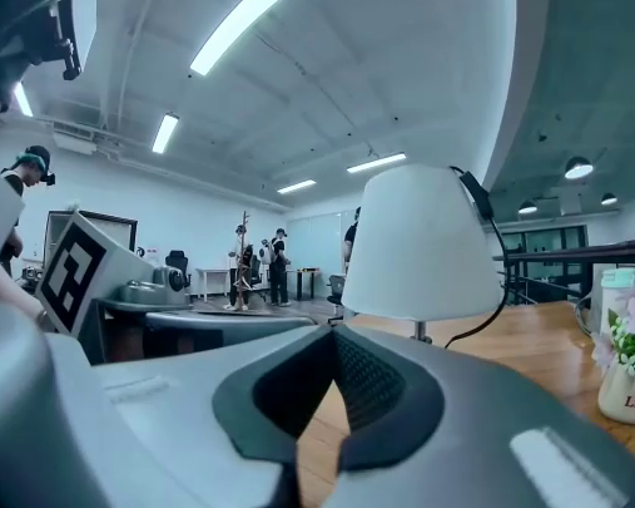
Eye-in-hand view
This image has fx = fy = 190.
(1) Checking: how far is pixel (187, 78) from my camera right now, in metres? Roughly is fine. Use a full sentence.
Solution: Pixel (187, 78) has a depth from the camera of 1.88 metres.
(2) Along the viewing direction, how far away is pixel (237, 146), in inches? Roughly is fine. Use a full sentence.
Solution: Pixel (237, 146) sits 154 inches from the camera.
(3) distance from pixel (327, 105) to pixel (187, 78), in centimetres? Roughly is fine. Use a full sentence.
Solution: A straight line from pixel (327, 105) to pixel (187, 78) would be 238 centimetres long.
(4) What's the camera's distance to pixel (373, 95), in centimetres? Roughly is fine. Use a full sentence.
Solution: Looking through the camera, pixel (373, 95) is about 240 centimetres away.
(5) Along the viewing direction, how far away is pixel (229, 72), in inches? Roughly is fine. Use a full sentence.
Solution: Pixel (229, 72) appears at a camera distance of 76 inches.
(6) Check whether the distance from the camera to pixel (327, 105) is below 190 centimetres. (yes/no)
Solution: no
